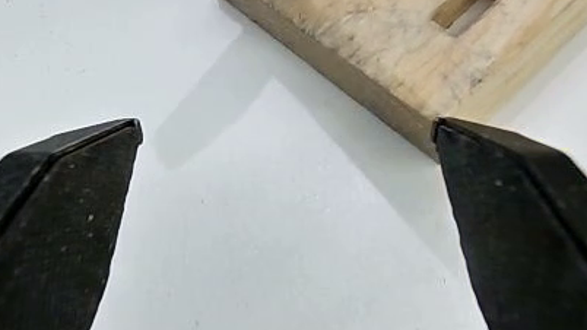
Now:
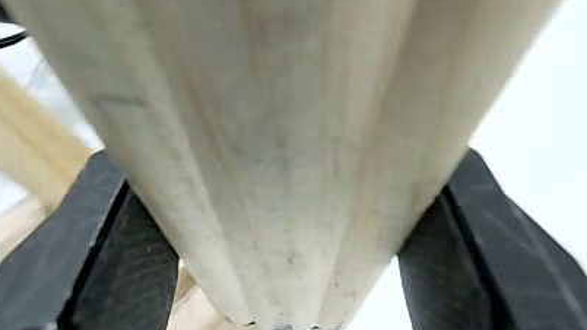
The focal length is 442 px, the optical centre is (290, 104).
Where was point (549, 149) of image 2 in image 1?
out of view
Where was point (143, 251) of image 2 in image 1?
on the gripper
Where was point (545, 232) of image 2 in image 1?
out of view
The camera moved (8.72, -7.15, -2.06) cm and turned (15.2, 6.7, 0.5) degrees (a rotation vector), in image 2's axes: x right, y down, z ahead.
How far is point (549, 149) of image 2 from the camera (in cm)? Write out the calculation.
Match in image 1: out of view, so can't triangulate
Estimated depth ~ 24.3 cm
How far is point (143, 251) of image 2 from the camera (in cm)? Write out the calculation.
Match in image 1: it moves with the camera, so can't triangulate
Estimated depth ~ 6.9 cm
